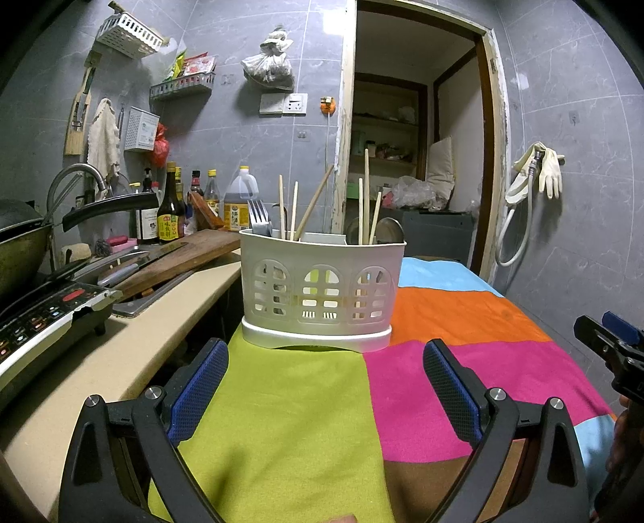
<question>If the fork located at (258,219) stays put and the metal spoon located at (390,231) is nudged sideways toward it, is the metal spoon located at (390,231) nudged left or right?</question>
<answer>left</answer>
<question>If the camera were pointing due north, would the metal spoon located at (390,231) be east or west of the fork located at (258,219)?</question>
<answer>east</answer>
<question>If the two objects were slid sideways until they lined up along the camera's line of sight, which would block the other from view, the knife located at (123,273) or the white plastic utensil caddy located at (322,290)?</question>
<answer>the white plastic utensil caddy</answer>
